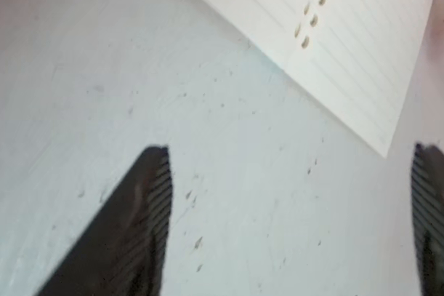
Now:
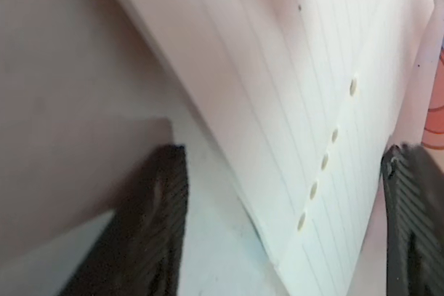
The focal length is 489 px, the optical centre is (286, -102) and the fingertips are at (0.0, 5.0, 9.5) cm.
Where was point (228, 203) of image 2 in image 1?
[221, 24]
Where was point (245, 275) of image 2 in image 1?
[263, 76]
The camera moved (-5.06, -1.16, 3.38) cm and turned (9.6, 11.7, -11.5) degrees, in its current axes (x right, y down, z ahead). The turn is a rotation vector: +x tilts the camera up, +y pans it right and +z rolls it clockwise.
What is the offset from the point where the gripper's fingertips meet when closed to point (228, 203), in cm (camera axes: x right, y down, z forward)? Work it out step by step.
Same point in image 1: (221, 24)
Lens distortion: small
Corrected for the turn = (221, 24) rotated by (-9.6, -11.7, 11.5) degrees = (72, 98)
Parallax in x = 72 − 228 = -156 px
Pixels from centre = 72 − 286 = -214 px
Depth = (focal length × move right − pixels from centre × move ahead) / parallax = (489 × (-5.06) − (-214) × 3.38) / (-156) = (-2474.34 − (-723.32)) / (-156) = -1751.02 / (-156) = 11.2 cm
Right of the camera ≈ -1.3 cm
Down from the camera ≈ 6.6 cm
Offset = (right, down, depth) − fingertips = (-1.3, 6.6, 11.2) − (0.0, 5.0, 9.5) = (-1.3, 1.6, 1.7) cm
Between the fingers? no
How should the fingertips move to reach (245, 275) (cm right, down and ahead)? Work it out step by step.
Same point in image 1: (263, 76)
Lens distortion: small
Corrected for the turn = (263, 76) rotated by (-9.6, -11.7, 11.5) degrees = (106, 165)
Parallax in x = 106 − 245 = -139 px
Pixels from centre = 106 − 286 = -180 px
Depth = (focal length × move right − pixels from centre × move ahead) / parallax = (489 × (-5.06) − (-180) × 3.38) / (-139) = (-2474.34 − (-608.4)) / (-139) = -1865.94 / (-139) = 13.4 cm
Right of the camera ≈ -1.1 cm
Down from the camera ≈ 9.7 cm
Offset = (right, down, depth) − fingertips = (-1.1, 9.7, 13.4) − (0.0, 5.0, 9.5) = (-1.1, 4.7, 3.9) cm
Between the fingers? no
